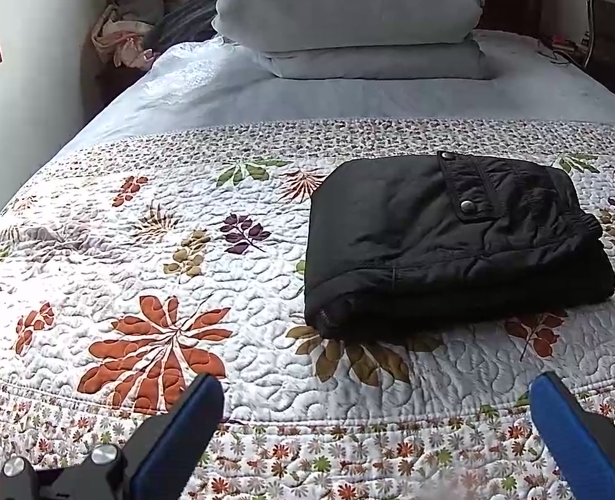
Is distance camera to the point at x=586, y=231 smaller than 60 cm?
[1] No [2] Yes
2
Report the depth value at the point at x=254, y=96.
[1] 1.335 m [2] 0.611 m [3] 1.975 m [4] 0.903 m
4
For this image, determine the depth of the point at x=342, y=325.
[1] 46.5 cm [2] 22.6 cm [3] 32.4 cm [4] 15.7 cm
3
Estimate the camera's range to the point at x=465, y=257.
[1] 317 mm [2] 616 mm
1
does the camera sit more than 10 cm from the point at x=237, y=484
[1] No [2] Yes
2
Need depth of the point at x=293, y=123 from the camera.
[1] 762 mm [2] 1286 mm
1
